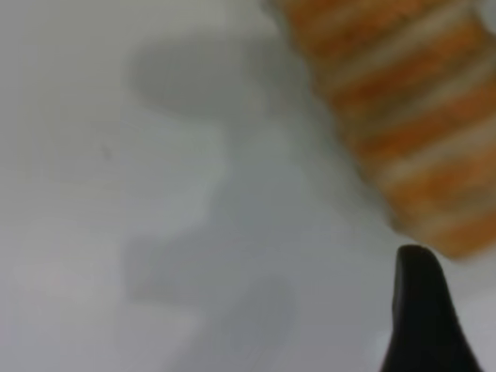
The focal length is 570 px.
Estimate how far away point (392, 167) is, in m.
0.19
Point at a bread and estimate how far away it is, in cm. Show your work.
Position in the image: (425, 99)
Edges: (330, 106), (486, 28)
Span in pixels = √((486 − 330)² + (106 − 28)²) = 174 px
Actual span ≈ 5.8 cm
Depth = focal length × actual span ÷ span in pixels = 570 × 5.8 ÷ 174 = 19.0 cm
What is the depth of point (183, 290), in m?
0.23
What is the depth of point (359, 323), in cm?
23.4
